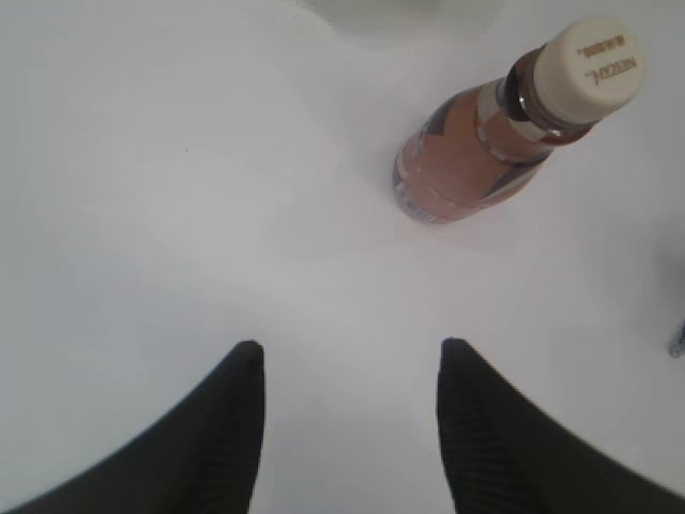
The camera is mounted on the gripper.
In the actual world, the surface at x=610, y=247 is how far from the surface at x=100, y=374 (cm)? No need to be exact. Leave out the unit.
31

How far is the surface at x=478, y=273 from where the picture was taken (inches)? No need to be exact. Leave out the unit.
13

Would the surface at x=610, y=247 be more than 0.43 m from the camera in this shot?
No.

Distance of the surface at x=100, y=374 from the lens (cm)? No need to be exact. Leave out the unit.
27

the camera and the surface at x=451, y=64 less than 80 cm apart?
Yes.

